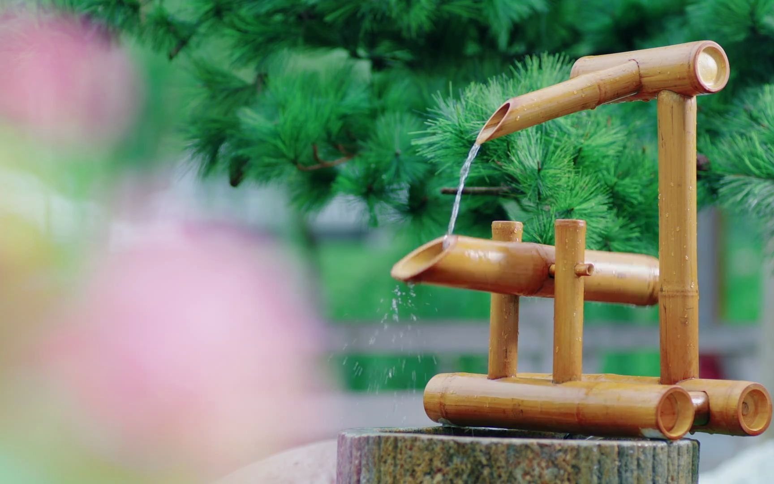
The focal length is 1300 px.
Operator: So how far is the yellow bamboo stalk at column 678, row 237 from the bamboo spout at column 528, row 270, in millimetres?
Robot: around 172 millimetres
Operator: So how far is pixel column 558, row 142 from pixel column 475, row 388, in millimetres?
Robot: around 369 millimetres
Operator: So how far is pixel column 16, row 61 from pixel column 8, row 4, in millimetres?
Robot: around 93 millimetres
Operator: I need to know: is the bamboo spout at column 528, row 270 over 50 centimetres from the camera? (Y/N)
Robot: Y
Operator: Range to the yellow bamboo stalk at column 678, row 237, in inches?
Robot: around 51.2 inches
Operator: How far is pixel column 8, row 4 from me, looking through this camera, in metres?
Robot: around 1.881 metres
